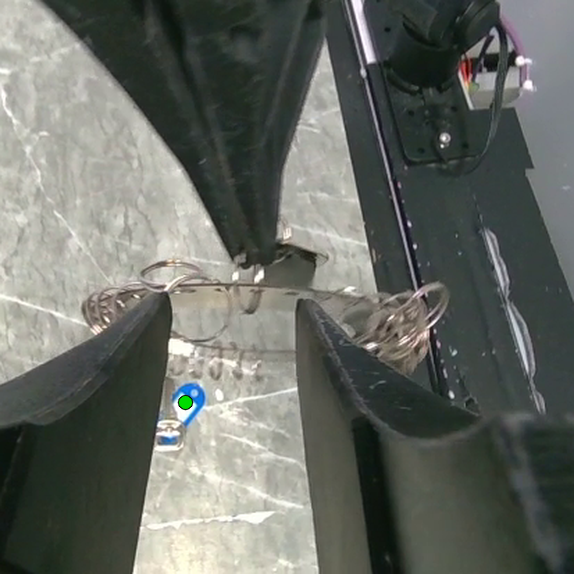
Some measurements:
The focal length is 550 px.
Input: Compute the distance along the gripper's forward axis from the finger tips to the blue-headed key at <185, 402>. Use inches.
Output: 3.4 inches
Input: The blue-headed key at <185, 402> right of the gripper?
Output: No
